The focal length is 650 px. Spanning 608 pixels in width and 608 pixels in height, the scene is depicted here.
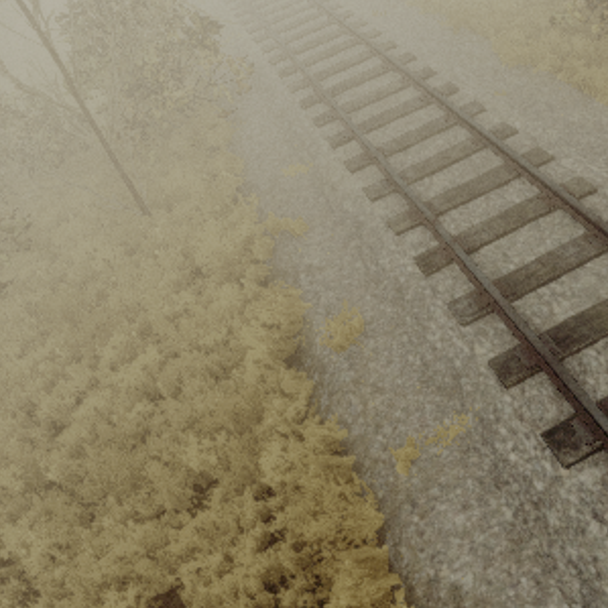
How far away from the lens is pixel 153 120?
586 inches

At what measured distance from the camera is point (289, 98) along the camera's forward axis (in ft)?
44.1

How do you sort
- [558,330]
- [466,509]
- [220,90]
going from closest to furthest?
[466,509] → [558,330] → [220,90]

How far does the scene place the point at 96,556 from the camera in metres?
7.44

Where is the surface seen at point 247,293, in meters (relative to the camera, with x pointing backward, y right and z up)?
(-9.80, -0.76, 0.19)

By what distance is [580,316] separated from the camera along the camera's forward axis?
6437 mm

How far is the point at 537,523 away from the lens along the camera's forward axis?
17.5ft

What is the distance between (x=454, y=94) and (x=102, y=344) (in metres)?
7.04

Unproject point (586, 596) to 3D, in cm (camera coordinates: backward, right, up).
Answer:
(-479, 214, -219)

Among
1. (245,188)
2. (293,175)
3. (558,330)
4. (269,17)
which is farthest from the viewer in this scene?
(269,17)

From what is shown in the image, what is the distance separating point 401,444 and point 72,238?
345 inches

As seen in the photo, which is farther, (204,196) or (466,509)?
(204,196)

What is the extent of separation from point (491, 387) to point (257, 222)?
5.79 metres

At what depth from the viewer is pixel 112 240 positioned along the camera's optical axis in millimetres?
12272

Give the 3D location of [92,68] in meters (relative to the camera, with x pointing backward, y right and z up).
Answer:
(-13.71, -4.16, 4.83)

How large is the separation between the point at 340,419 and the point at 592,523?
116 inches

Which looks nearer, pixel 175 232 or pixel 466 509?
pixel 466 509

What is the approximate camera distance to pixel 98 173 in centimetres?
1505

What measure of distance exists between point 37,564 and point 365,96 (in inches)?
351

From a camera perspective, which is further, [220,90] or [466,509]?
[220,90]

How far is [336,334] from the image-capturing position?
7849mm

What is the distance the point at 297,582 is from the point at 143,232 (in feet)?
25.8

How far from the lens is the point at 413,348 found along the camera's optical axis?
736cm
